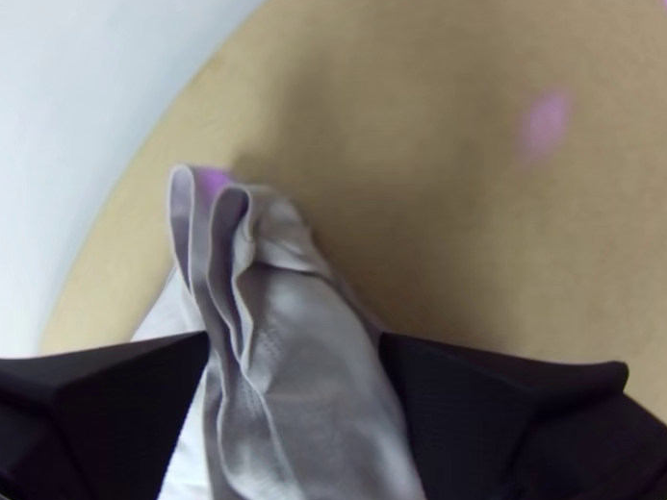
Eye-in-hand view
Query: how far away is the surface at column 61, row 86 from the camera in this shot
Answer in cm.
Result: 17 cm
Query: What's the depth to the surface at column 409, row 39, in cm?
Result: 18 cm
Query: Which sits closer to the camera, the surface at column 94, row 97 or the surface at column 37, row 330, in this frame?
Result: the surface at column 94, row 97
